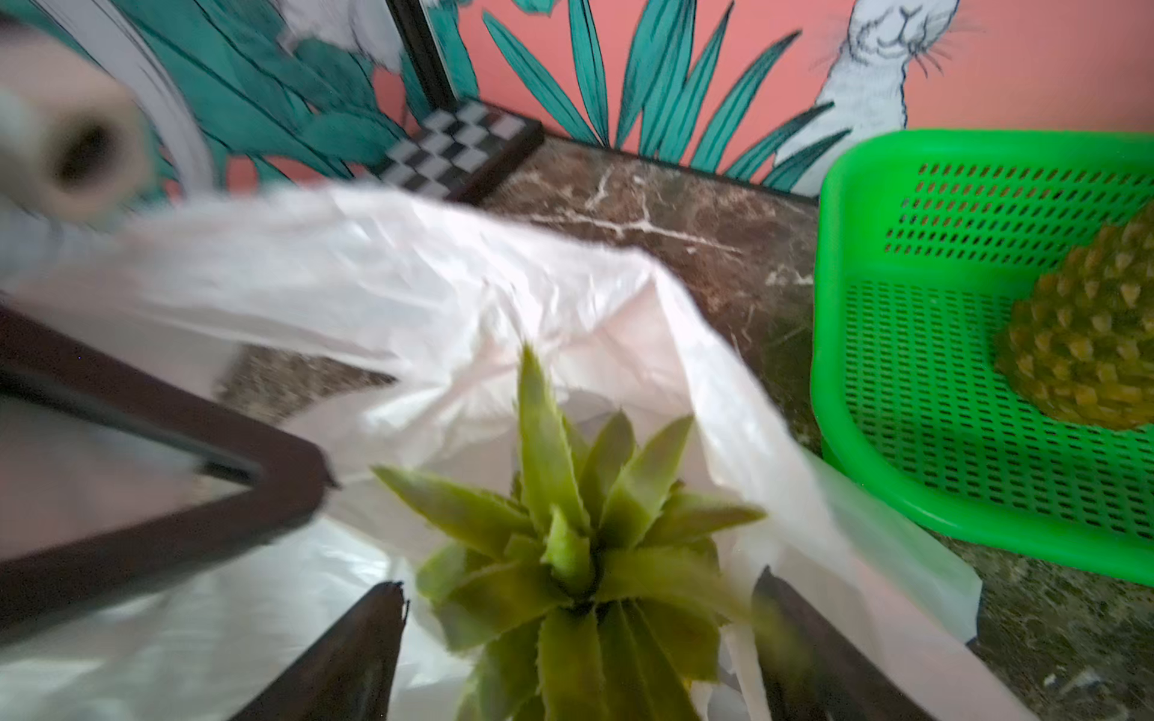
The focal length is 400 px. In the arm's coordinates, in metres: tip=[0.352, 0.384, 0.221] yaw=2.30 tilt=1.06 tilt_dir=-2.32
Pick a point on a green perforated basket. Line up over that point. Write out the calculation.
Green perforated basket: pixel (951, 211)
Where the gripper would land: (623, 639)
Error right in the picture ~ 0.271 m
Error up in the picture ~ 0.260 m
Picture right, in the arm's axes = (cos(yaw), sin(yaw)) = (cos(2.30), sin(2.30)) = (-0.666, 0.746)
Picture up, in the arm's axes = (-sin(yaw), cos(yaw)) = (-0.746, -0.666)
Move = error right * picture right + error up * picture up = 0.271 * (-0.666, 0.746) + 0.260 * (-0.746, -0.666) = (-0.374, 0.029) m
Target = tip + move = (0.352, 0.384) + (-0.374, 0.029) = (-0.022, 0.413) m
Length of the move = sqrt((-0.374)**2 + 0.029**2) = 0.375 m
Lined up already (within 0.02 m)? 0.375 >= 0.02, so no
